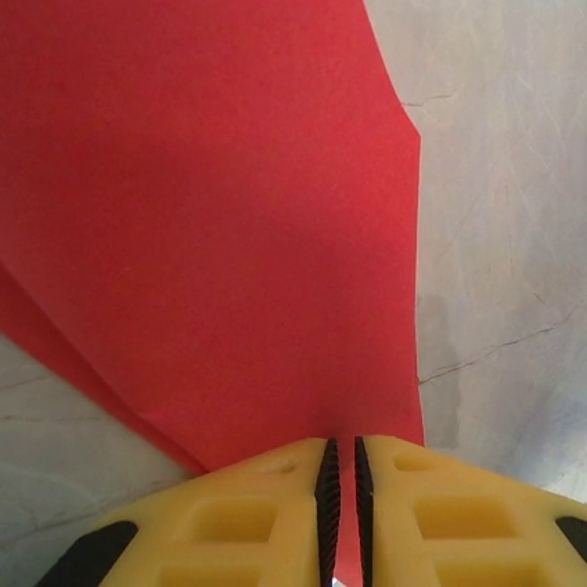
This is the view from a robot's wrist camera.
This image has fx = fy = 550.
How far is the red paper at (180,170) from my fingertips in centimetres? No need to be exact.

6 centimeters

